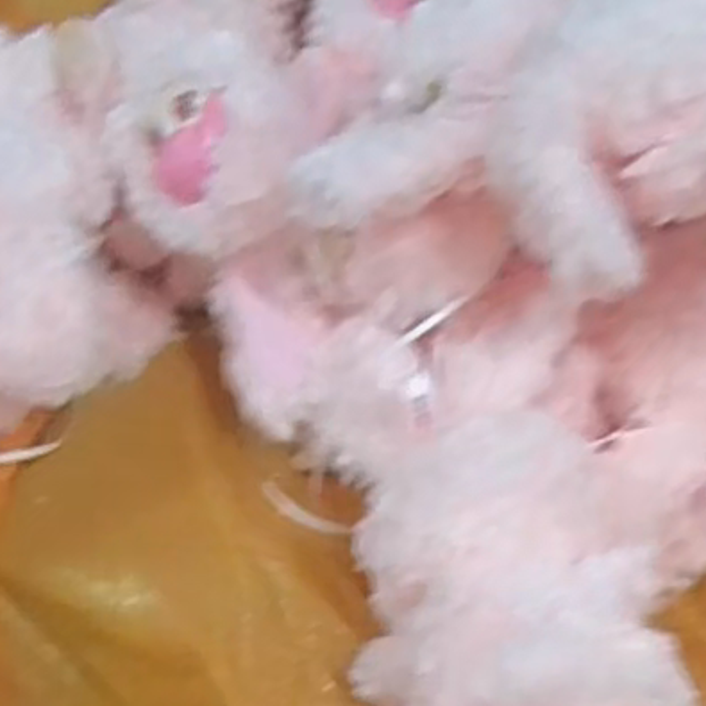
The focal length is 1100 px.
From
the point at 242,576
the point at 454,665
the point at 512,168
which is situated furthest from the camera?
the point at 242,576

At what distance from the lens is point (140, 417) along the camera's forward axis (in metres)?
0.530

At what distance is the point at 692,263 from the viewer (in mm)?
485

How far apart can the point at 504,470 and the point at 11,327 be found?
0.214 meters

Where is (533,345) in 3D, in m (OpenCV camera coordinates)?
(0.071, -0.002, 0.447)

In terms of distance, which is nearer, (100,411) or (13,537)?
(13,537)

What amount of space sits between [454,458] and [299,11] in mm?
323

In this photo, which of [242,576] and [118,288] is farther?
[118,288]

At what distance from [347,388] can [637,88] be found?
6.15 inches

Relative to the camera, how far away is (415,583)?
390 mm

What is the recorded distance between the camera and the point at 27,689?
473 mm

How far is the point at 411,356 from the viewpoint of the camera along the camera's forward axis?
458 mm

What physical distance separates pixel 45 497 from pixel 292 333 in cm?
13.5

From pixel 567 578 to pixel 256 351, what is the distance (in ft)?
0.623

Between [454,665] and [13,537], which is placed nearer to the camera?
[454,665]

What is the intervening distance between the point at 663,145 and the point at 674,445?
0.116 m

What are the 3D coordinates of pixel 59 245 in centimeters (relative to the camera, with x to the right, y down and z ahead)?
(-13.0, -4.7, 48.9)

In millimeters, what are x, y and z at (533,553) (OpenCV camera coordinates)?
(62, 69, 377)

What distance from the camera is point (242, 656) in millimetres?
426

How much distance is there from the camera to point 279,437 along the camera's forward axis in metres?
0.497

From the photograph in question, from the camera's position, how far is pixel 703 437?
1.471 feet

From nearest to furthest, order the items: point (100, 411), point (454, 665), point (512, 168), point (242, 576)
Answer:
1. point (454, 665)
2. point (512, 168)
3. point (242, 576)
4. point (100, 411)

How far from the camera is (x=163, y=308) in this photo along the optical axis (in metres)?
0.589
